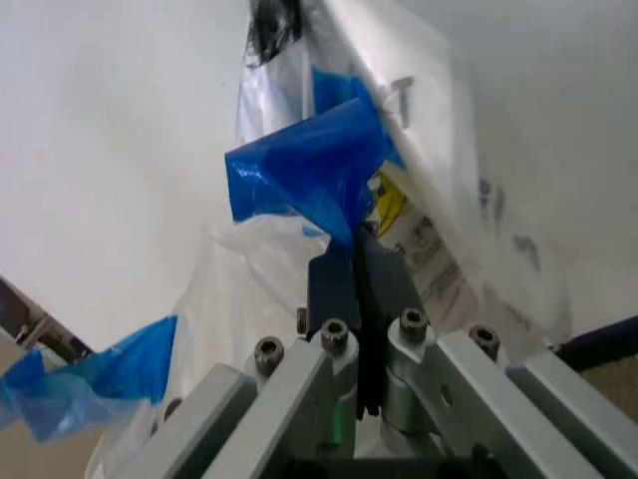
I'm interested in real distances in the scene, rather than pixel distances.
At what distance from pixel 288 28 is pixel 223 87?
117mm

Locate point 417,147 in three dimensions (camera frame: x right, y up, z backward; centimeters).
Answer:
(8.4, 5.8, -26.3)

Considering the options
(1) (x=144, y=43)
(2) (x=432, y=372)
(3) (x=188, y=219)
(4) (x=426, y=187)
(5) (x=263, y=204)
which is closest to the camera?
(2) (x=432, y=372)

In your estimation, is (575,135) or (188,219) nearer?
(575,135)

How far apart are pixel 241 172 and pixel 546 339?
0.337m

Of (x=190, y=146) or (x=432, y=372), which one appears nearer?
(x=432, y=372)

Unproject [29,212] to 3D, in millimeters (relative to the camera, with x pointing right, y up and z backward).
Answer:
(-509, 42, -577)

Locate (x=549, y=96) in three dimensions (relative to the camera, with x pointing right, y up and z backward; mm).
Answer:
(235, 110, -318)

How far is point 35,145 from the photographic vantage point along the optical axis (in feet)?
1.632

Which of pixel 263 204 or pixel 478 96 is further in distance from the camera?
pixel 478 96

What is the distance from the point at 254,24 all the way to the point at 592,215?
40.3cm

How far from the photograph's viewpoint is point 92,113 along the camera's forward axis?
17.56 inches

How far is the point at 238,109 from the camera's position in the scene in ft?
1.303

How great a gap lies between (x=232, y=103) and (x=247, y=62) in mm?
70

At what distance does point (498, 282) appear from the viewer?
0.967 ft

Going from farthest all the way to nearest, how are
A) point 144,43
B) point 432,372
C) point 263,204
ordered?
1. point 144,43
2. point 263,204
3. point 432,372

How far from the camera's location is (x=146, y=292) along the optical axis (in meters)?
0.617

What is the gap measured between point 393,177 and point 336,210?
0.237m

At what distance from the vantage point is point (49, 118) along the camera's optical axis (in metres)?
0.466

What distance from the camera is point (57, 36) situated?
15.84 inches

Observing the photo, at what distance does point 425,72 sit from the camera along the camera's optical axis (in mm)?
249

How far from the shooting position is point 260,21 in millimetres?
312

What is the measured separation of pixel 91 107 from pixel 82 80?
2.7 cm
